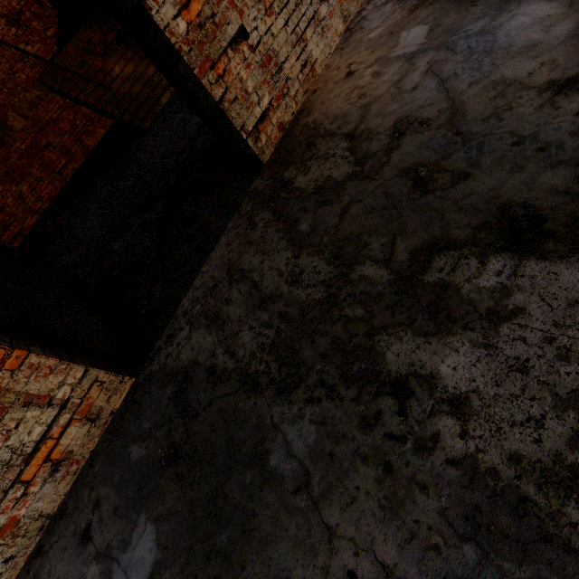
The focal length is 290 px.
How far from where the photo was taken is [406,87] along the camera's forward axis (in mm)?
2389

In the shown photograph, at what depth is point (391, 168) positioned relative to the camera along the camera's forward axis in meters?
2.06

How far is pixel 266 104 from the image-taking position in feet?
9.48

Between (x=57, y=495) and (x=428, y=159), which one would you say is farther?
(x=57, y=495)

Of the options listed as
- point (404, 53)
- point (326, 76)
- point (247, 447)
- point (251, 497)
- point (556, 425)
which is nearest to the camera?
point (556, 425)

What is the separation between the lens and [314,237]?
7.08ft

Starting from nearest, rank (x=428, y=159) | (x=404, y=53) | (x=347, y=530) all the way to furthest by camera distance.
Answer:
1. (x=347, y=530)
2. (x=428, y=159)
3. (x=404, y=53)

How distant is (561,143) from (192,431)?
8.92ft

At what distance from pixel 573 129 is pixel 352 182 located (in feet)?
4.01

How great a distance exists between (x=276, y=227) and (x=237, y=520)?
1976mm

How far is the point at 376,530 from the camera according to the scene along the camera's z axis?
46.9 inches

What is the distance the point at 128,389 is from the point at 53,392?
1.73ft

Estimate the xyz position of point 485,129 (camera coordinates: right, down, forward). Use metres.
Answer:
(1.22, -0.99, 1.80)

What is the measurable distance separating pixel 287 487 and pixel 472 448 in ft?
2.88

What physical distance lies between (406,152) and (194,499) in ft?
8.62

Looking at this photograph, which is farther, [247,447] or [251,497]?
[247,447]

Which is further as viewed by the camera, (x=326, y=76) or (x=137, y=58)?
(x=137, y=58)

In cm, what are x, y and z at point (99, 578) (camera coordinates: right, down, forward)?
(-117, 179, 179)

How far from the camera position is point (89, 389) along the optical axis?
7.45 feet

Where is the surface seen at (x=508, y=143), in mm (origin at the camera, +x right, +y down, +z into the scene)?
(1268, -844, 1673)

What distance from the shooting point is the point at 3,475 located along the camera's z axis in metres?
1.99

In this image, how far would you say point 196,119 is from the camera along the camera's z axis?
4938mm

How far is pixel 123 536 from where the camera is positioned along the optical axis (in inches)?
72.5
